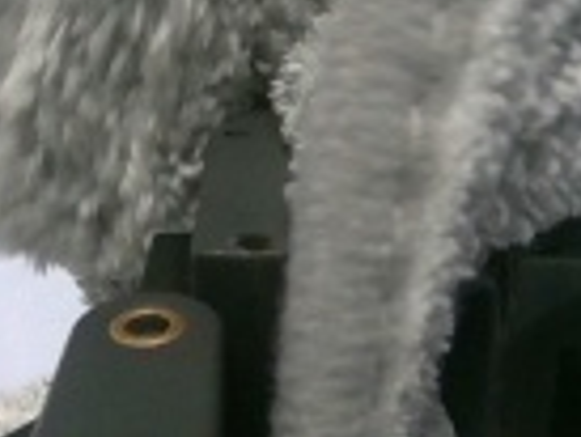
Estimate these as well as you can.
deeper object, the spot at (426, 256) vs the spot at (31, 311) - the spot at (31, 311)
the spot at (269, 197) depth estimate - 8.7 centimeters
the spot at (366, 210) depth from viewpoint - 7.7 centimeters
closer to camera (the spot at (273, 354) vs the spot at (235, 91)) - the spot at (273, 354)
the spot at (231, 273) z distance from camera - 8.0 centimeters
